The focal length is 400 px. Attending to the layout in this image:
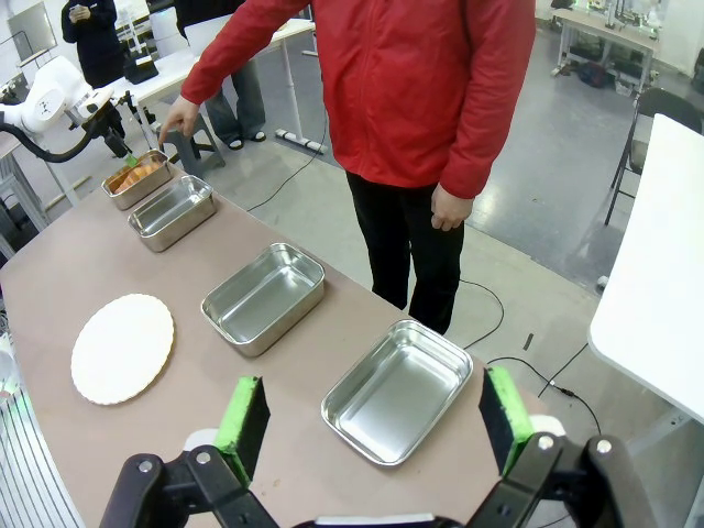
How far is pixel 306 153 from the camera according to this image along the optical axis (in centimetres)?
256.0

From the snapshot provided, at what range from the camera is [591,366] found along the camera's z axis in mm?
1371

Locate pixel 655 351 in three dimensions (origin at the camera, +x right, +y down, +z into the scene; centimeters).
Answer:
(49.8, 13.1, 51.0)

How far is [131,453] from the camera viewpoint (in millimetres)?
484

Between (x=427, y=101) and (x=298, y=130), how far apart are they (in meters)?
2.109

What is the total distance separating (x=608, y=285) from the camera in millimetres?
606

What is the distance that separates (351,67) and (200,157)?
2.329 meters

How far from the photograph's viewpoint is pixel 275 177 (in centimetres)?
241.5

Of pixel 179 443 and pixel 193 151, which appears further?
pixel 193 151

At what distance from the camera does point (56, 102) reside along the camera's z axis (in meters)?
0.625

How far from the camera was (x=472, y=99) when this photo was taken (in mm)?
589

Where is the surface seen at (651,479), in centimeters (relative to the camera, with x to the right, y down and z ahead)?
(110.6, 76.6, 101.6)

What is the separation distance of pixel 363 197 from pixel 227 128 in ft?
6.273

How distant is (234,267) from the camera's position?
714 millimetres

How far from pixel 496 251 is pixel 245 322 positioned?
1.487 m

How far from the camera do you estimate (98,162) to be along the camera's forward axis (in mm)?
2790

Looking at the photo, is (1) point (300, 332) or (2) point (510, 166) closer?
(1) point (300, 332)

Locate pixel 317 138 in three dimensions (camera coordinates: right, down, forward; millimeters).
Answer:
(-243, -918, 2609)

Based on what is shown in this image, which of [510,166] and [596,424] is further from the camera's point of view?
[510,166]

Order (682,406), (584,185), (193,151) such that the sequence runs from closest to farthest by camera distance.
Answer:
(682,406), (584,185), (193,151)

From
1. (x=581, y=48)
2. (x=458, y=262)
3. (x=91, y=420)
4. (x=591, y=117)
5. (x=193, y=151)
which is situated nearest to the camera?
(x=91, y=420)

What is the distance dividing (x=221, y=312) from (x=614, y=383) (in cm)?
148.1

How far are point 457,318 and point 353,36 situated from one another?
1.240m
